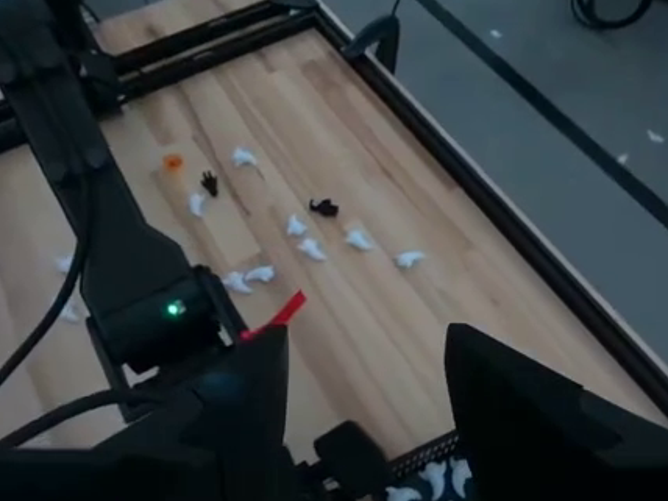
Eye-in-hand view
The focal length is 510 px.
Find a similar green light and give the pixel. (175, 309)
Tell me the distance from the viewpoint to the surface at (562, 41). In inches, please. 81.7 in.
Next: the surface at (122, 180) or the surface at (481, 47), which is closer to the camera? The surface at (122, 180).
